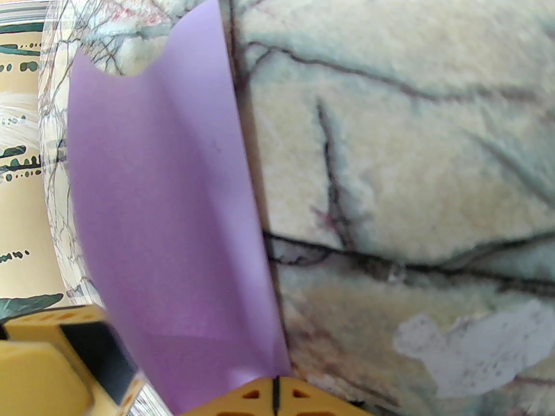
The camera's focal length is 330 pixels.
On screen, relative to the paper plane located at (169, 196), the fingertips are lower.
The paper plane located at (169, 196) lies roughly 6.6 cm from the fingertips.
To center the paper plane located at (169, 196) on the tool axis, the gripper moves 3.8 cm to the left and 4.1 cm up.
